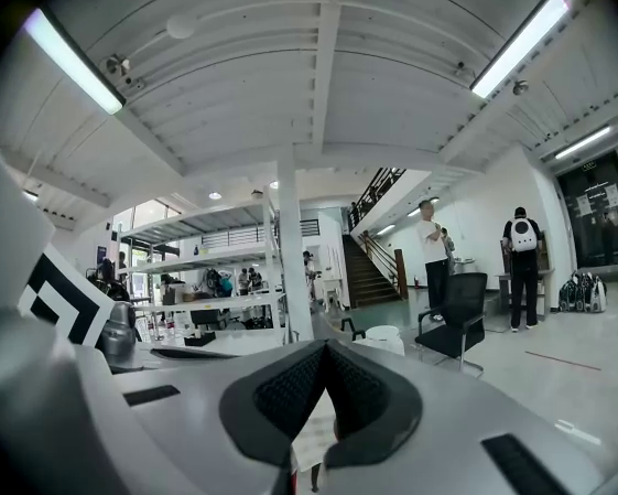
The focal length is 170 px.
Q: Depth ordering question: the surface at (348, 173) in front of the surface at (286, 193) relative to the camera?
A: No.
Q: What is the depth value of the surface at (472, 341)?
A: The depth of the surface at (472, 341) is 0.85 meters.
Q: So how far away from us is the surface at (360, 276) in this picture?
A: The depth of the surface at (360, 276) is 3.97 meters.
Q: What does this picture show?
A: It shows a fisheye view past a grey and black gripper into a white workshop-like room with shelving, a staircase, a black chair and several people standing around.
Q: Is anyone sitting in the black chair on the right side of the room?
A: No, it's empty.
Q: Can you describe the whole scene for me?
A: This is a wide, distorted view of a bright industrial-style room with a white ceiling, white walls and long ceiling lights. Pale shelving stands to the left of a white column, a dark staircase rises behind it, and a few people stand around, including one with a white backpack near an empty black chair. Grey and black parts of the robot or gripper fill the foreground.
Q: Range to the point near (383, 336)?
A: The depth of the point near (383, 336) is 0.52 meters.
